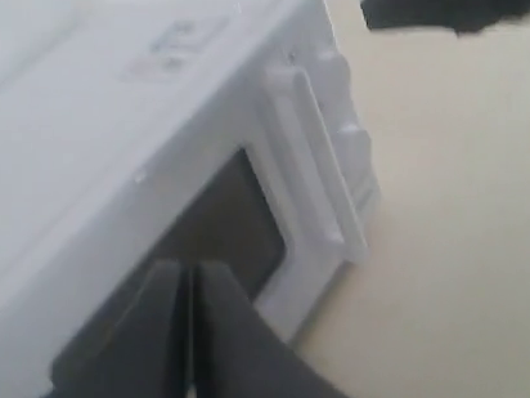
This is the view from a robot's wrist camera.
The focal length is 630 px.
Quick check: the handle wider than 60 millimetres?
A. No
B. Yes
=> A. No
